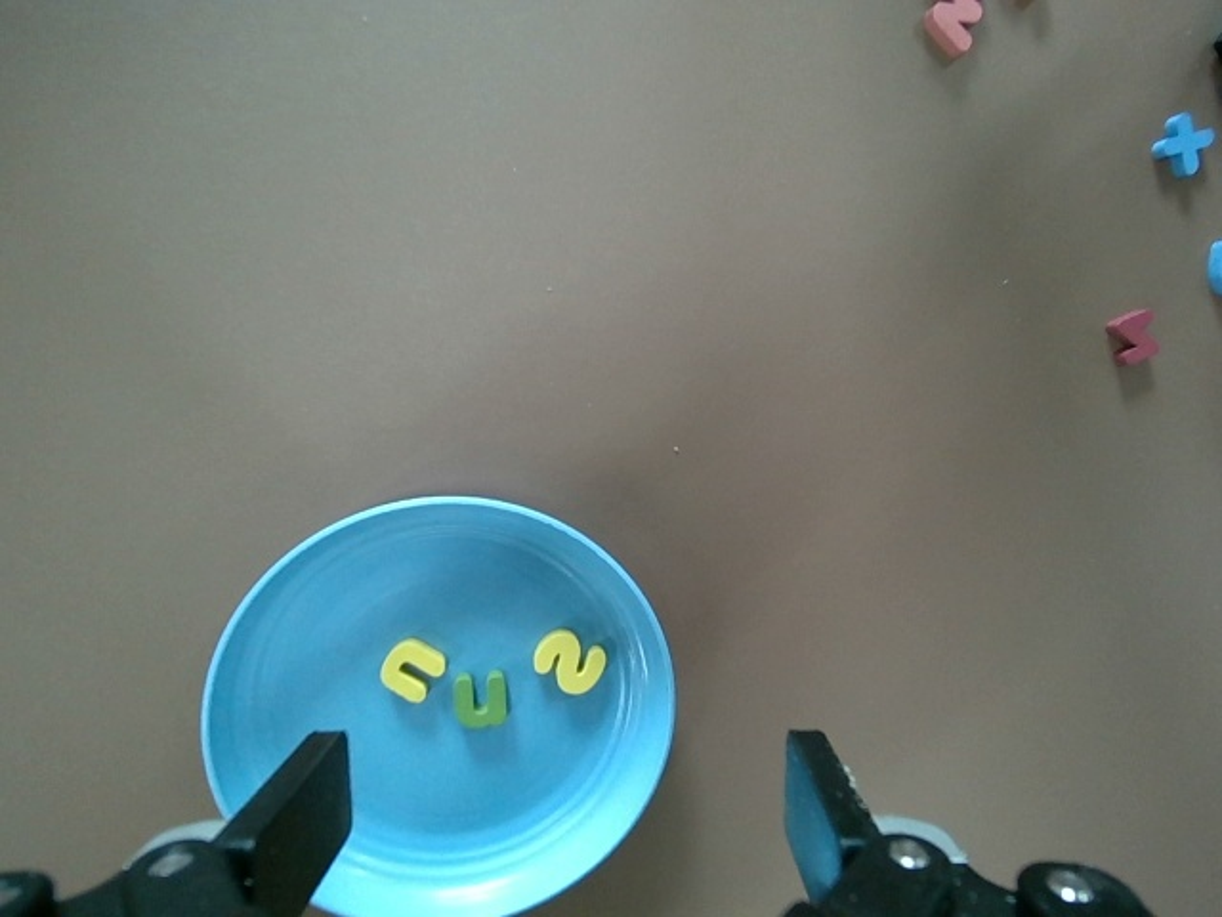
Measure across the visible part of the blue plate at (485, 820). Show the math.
True span ≈ 19.6 cm
Edge pixels: (203, 706), (674, 706)
Span in the image = 674 − 203 = 471 px
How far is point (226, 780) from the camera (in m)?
0.30
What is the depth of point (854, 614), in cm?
37.6
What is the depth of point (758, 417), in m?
0.35
